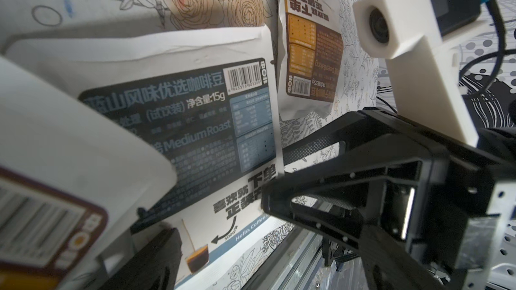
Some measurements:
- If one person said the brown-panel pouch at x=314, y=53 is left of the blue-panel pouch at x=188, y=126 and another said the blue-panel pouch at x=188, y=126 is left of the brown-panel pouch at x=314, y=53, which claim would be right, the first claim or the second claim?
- the second claim
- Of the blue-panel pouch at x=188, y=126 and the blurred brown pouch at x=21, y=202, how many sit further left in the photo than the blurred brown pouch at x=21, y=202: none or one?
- none
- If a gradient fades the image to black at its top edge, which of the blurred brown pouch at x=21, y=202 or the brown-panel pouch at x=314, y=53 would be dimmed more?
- the brown-panel pouch
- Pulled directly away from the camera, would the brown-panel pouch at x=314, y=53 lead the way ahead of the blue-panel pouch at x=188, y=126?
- yes
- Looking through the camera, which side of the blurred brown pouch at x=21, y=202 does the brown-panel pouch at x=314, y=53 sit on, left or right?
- right
